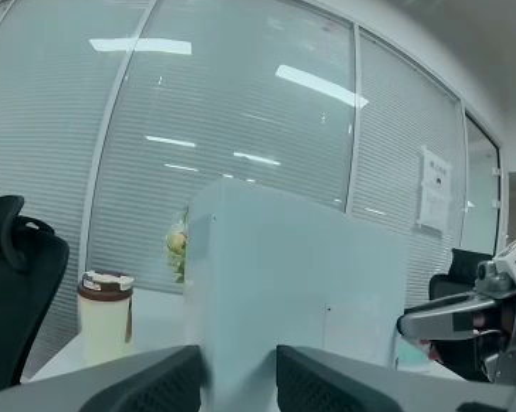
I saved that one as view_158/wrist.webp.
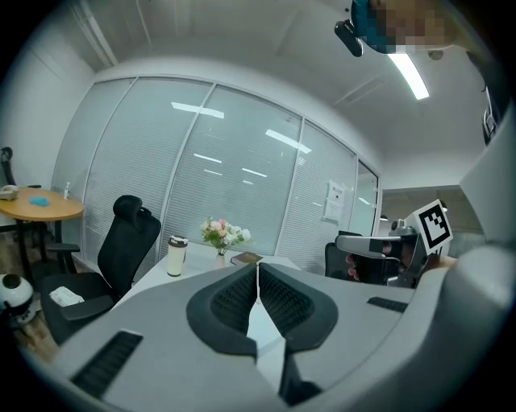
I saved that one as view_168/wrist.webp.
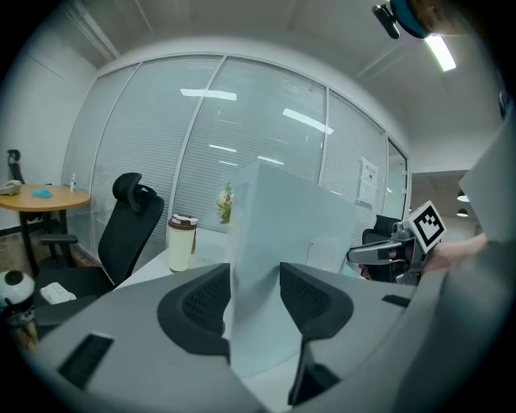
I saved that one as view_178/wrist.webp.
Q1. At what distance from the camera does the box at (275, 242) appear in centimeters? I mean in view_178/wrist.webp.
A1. 11.3cm

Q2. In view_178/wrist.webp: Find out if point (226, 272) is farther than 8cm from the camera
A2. yes

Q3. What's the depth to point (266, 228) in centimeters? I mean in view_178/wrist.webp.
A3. 11.1cm

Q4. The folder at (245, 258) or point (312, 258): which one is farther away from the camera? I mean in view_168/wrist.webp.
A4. point (312, 258)

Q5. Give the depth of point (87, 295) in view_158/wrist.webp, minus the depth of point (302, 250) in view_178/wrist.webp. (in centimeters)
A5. 12.2cm

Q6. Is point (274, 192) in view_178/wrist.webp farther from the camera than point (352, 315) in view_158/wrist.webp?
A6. no

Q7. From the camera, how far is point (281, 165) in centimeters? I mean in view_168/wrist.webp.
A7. 124.9cm

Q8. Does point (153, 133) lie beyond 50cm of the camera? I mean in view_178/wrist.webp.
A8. yes

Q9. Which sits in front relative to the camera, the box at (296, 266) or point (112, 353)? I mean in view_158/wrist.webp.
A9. the box at (296, 266)

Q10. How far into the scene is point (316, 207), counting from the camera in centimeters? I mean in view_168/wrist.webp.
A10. 137.9cm

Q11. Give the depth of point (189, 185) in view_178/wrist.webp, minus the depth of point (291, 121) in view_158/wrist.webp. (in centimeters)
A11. -14.4cm

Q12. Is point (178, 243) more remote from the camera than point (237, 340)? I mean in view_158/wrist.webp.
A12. yes

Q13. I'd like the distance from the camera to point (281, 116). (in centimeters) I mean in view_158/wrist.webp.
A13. 98.1cm

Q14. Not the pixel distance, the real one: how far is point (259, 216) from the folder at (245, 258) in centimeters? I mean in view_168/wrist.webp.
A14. 45.2cm

